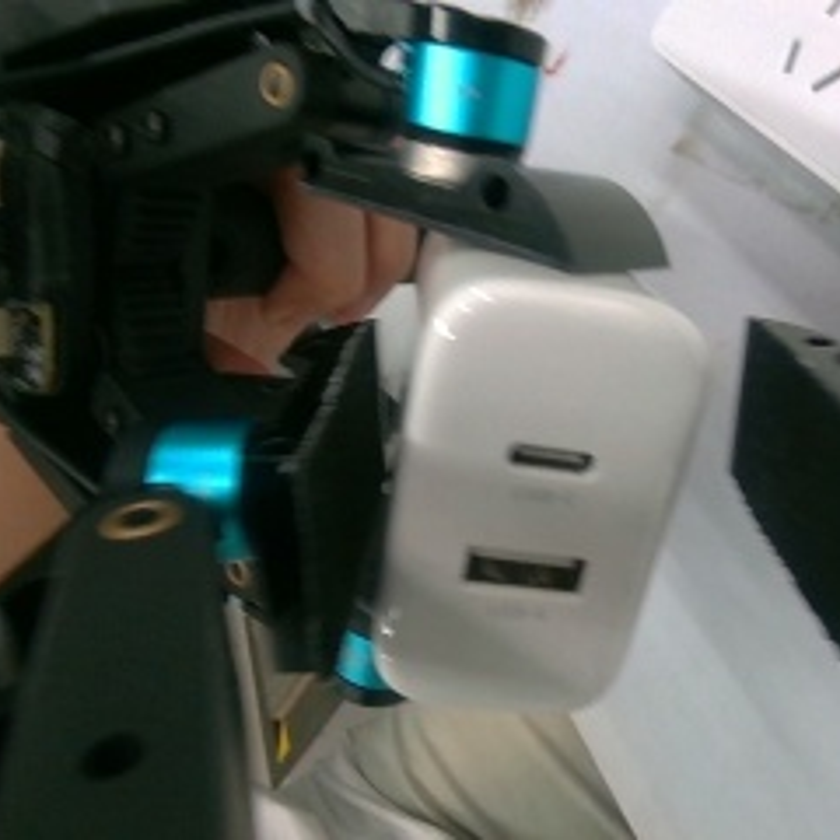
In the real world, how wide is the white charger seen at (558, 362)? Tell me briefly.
The width of the white charger seen at (558, 362) is 2.7 centimetres.
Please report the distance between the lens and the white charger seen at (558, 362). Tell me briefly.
Along the camera's viewing axis, the white charger seen at (558, 362) is 7.0 centimetres out.
